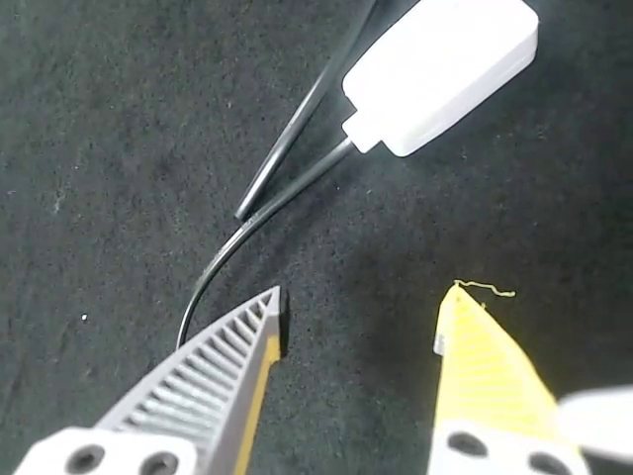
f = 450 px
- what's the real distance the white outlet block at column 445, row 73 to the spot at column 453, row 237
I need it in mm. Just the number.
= 46
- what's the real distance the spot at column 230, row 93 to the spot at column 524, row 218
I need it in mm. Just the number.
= 113
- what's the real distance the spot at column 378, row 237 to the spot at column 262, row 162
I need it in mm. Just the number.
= 51
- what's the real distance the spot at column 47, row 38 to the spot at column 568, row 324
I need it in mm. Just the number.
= 252
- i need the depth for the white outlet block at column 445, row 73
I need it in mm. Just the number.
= 121
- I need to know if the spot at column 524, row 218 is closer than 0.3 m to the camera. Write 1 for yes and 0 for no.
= 1
